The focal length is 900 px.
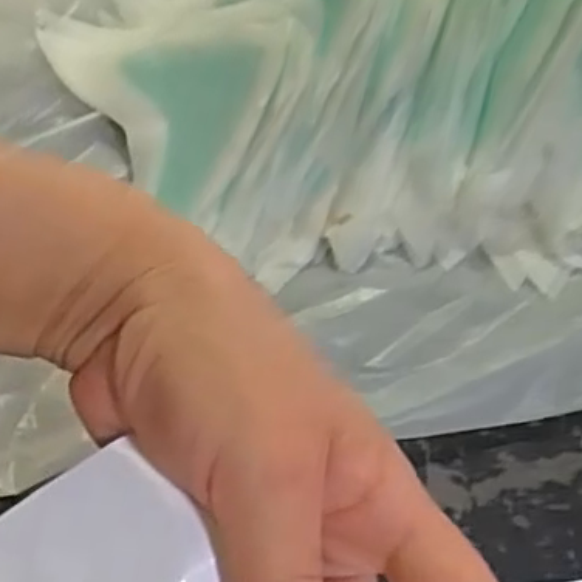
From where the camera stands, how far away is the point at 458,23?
0.411 m

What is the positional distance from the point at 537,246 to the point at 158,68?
0.666 feet

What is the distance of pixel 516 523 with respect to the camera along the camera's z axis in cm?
33.7

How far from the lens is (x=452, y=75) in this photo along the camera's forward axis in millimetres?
407

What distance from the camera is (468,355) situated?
0.364 m

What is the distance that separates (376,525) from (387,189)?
207 mm

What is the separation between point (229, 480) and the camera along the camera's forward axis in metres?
0.208

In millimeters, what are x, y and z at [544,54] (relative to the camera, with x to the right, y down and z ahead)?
(109, -102, 398)

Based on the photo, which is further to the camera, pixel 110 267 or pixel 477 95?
pixel 477 95

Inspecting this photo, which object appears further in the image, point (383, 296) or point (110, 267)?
point (383, 296)

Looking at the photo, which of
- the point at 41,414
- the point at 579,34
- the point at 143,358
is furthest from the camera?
the point at 579,34

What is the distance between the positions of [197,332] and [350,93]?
213 mm

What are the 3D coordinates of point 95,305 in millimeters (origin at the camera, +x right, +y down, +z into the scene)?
(-51, 4, 233)

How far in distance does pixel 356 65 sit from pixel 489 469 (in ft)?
0.602

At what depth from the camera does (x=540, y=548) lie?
32.9 centimetres

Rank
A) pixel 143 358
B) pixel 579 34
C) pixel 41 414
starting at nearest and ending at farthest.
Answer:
pixel 143 358 → pixel 41 414 → pixel 579 34

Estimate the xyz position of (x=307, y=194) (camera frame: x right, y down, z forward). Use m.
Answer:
(0.007, -0.043, 0.405)

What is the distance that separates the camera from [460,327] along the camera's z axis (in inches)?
14.77

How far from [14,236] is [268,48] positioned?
8.63 inches

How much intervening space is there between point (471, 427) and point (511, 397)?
2.0 centimetres

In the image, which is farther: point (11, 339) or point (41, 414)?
point (41, 414)

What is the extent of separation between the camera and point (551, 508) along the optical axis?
33.9cm

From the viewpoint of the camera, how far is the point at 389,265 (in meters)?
0.401
